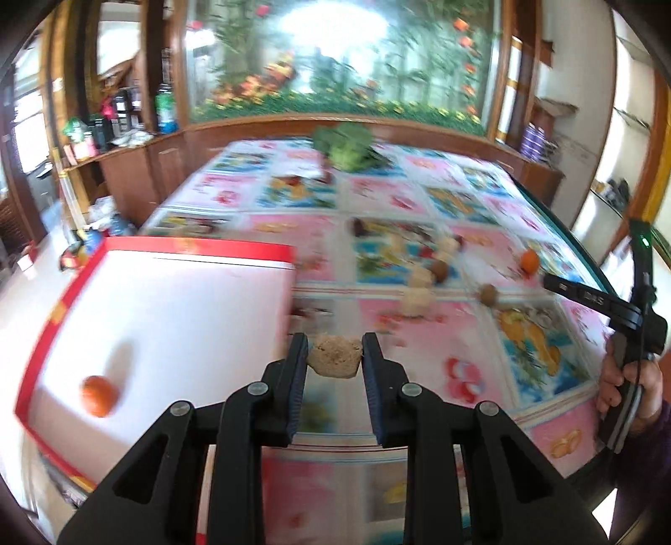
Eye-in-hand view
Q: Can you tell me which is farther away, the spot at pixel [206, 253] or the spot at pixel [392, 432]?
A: spot at pixel [206, 253]
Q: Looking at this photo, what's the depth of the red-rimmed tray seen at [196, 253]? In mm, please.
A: 258
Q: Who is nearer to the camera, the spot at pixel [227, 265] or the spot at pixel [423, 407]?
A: spot at pixel [423, 407]
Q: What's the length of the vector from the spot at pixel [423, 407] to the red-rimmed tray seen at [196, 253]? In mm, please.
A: 269
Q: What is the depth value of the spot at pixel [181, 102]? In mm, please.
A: 990
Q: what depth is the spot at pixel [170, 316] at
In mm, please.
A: 204
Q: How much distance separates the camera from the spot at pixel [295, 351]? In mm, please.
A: 103
